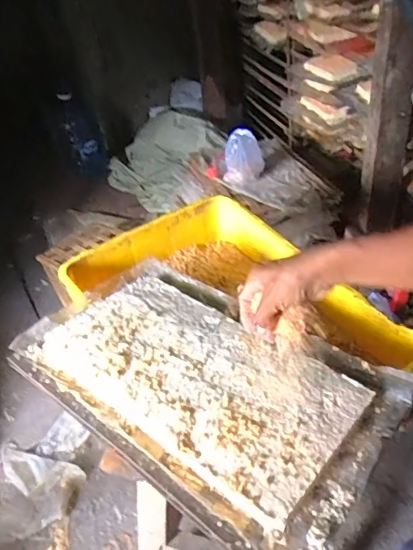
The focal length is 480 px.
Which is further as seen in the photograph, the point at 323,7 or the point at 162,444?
the point at 323,7

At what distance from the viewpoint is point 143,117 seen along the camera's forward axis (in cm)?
264.1

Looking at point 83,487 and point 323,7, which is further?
point 323,7

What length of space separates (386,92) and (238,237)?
0.651 m

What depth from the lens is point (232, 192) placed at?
1532mm

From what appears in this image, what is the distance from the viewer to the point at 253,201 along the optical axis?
4.833ft

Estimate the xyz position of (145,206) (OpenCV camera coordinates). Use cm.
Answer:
(-29.6, -33.6, 237.3)

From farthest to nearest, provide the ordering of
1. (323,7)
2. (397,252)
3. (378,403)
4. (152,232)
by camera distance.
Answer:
1. (323,7)
2. (152,232)
3. (378,403)
4. (397,252)

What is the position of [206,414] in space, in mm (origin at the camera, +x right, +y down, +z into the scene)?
(0, 185, 637)

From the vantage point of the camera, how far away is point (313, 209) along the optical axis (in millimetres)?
1464

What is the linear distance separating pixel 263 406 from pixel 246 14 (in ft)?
6.468

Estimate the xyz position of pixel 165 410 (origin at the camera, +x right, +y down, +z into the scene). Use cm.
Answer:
(-5.4, 18.1, 65.2)

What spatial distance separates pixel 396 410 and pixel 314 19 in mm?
1528

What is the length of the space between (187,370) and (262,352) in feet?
0.371

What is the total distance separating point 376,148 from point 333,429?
42.49 inches

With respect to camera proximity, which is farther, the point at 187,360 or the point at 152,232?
the point at 152,232

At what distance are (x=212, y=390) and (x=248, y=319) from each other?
12.3cm

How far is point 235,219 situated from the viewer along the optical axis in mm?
1044

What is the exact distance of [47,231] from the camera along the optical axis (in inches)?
94.07

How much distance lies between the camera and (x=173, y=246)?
42.59 inches

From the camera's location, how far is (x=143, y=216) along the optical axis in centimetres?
222.3

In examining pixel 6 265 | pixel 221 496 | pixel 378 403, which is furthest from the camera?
pixel 6 265

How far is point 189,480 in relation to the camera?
0.601 metres
